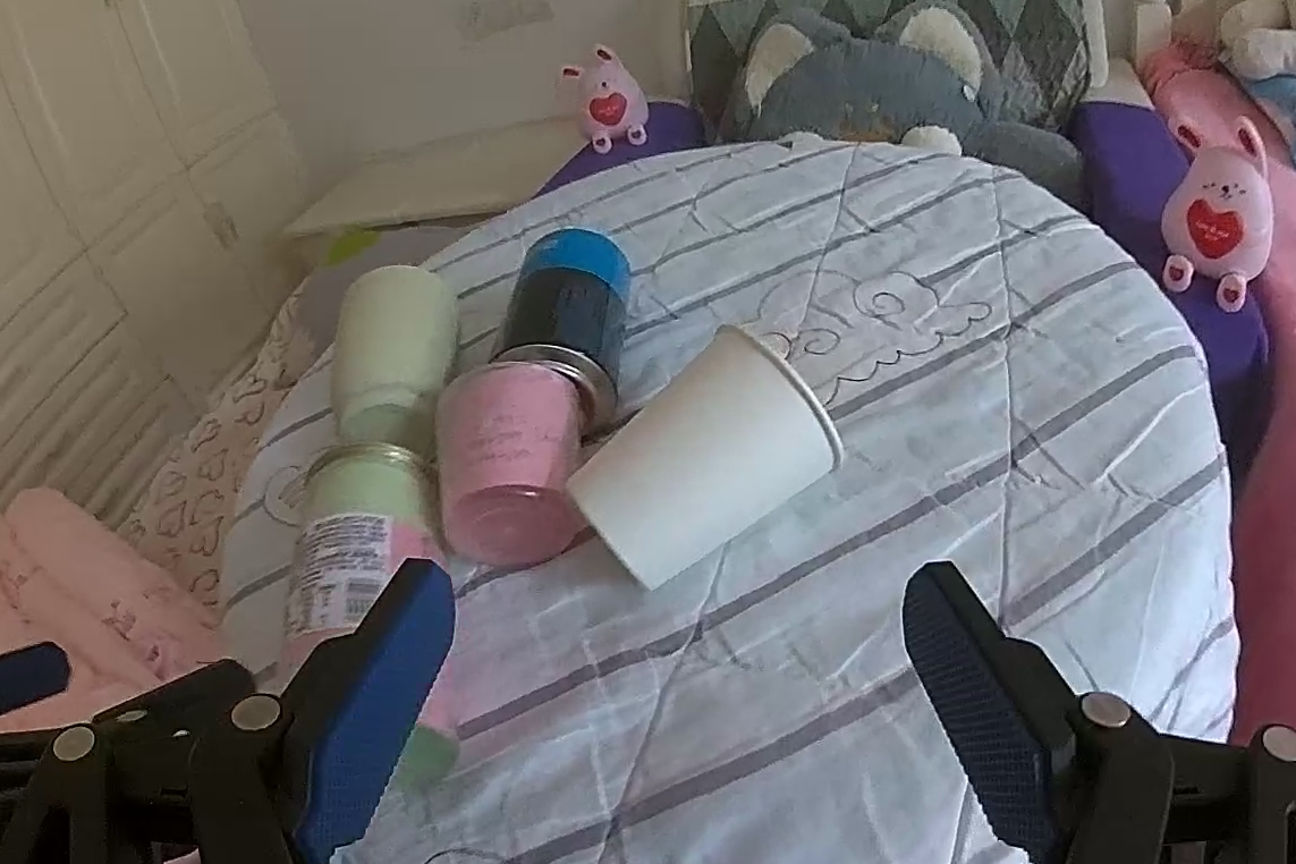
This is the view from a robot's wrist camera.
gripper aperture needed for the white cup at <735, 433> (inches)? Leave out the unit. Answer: 2.3
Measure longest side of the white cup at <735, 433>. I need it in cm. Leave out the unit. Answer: 8.8
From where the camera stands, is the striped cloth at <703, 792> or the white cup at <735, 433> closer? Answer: striped cloth
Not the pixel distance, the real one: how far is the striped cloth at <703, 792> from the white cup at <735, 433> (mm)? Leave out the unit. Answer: 122
